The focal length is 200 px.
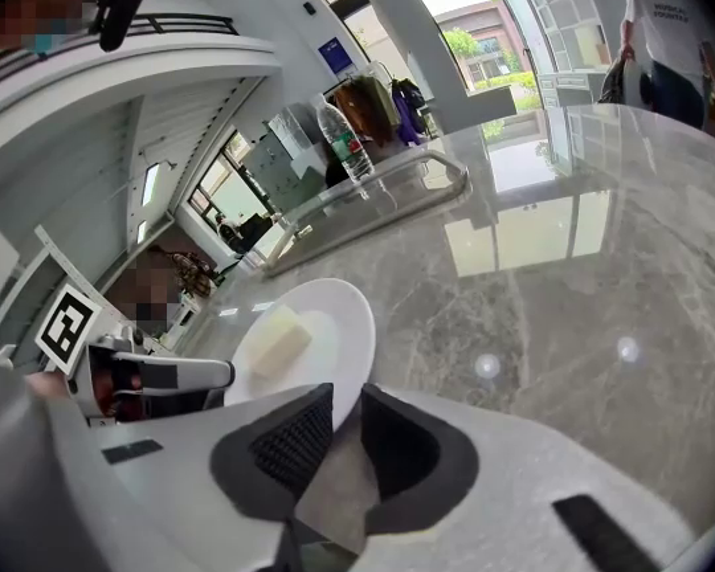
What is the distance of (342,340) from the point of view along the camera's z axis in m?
0.145

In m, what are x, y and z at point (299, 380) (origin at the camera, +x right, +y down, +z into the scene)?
(-0.044, 0.073, 0.141)

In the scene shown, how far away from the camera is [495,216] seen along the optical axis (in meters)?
0.158

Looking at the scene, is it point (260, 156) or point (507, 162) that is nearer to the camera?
point (507, 162)

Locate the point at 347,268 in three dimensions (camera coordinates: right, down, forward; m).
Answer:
(-0.011, -0.020, 0.221)

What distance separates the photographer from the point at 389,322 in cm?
14.2

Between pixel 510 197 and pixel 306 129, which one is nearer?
pixel 510 197

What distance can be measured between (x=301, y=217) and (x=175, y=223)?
21.644 feet

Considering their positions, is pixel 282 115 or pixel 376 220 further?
pixel 282 115

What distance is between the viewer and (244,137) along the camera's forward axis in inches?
109.12

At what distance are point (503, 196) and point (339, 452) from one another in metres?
0.257

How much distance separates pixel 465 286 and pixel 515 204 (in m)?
0.110

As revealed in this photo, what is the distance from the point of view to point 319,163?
8.161 feet

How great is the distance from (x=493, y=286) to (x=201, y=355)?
39.5cm

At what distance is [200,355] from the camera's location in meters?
0.272

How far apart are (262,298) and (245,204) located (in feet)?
16.102

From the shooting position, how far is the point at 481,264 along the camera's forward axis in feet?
0.442

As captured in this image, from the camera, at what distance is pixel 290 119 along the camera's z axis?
2.184 m

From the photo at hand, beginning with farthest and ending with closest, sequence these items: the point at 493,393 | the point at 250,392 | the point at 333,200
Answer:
the point at 333,200 > the point at 250,392 > the point at 493,393

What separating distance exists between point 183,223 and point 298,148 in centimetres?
460.7

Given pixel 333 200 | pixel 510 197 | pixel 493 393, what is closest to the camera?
pixel 493 393

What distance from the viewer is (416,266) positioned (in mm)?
168

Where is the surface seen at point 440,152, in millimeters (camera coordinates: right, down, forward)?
(159, -251, 323)
